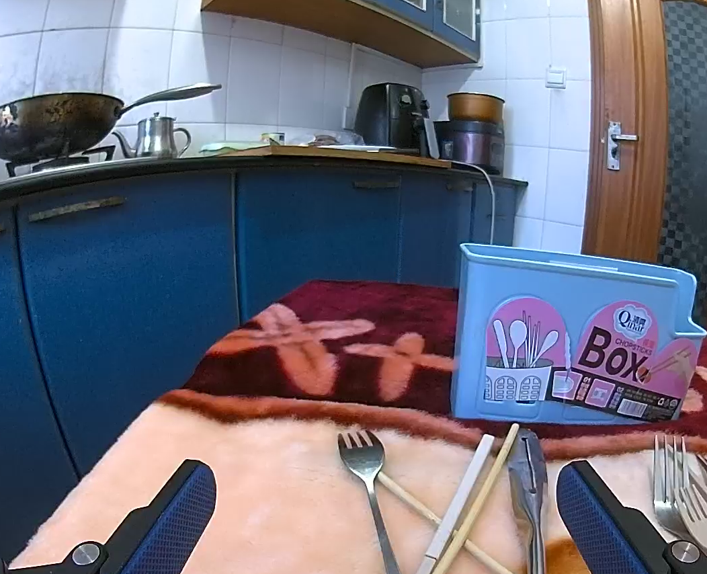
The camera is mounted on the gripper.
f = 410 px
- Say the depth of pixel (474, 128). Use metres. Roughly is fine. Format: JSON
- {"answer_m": 1.42}
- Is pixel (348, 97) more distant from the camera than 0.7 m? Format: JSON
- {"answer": true}
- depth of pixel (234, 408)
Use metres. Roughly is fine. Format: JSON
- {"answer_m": 0.26}
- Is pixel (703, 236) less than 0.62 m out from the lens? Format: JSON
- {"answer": false}
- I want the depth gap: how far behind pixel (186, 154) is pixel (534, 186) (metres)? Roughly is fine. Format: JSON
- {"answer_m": 0.44}
